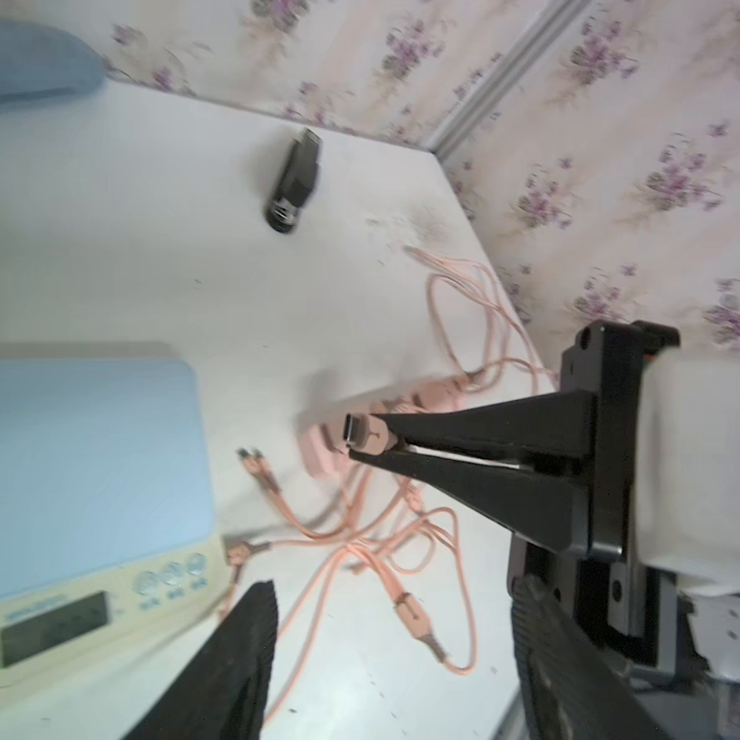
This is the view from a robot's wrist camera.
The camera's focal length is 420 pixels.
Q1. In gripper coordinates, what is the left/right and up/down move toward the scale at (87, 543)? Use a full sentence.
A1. The sideways and vertical offset from the gripper's axis to the scale at (87, 543) is 17.9cm to the left and 10.6cm down.

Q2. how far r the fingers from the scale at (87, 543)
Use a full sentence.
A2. The scale at (87, 543) sits 23.4cm from the gripper's fingertips.

